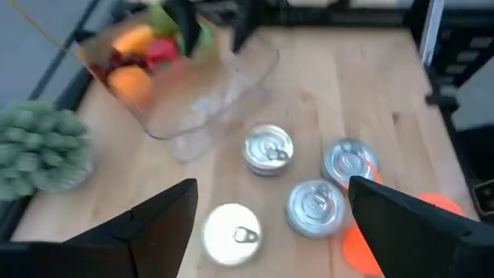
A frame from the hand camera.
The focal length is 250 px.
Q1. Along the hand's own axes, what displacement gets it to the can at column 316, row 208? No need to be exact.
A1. It's 0.09m to the right, 0.16m down and 0.21m forward.

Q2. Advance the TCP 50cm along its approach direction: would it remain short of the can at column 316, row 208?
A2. no

